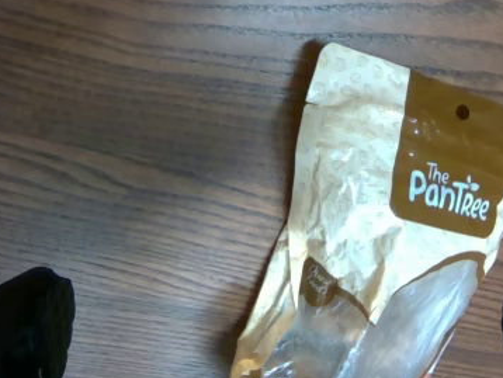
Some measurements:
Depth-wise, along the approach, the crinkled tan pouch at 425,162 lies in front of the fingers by 10.6 centimeters.
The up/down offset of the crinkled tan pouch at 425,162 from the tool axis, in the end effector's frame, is 2.9 centimeters down.
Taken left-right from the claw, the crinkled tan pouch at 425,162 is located 6.3 centimeters right.
